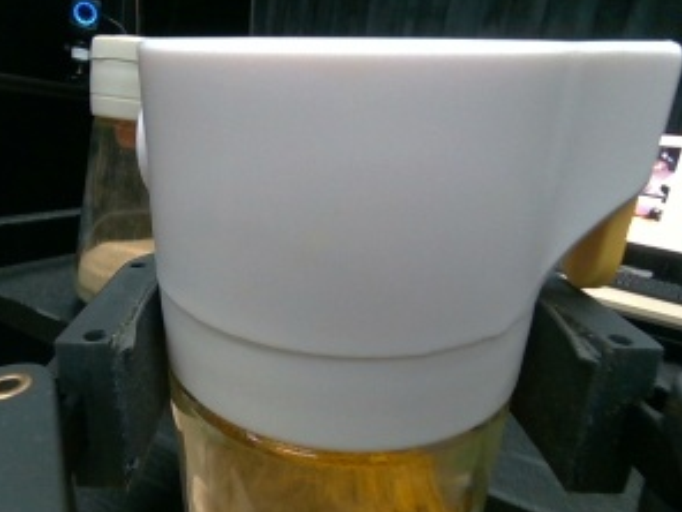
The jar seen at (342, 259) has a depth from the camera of 2.3 inches.
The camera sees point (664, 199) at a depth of 65.5 inches.
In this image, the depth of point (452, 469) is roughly 3.0 inches.
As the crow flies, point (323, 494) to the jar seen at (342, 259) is 1.4 inches.
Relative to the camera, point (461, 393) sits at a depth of 2.8 inches.
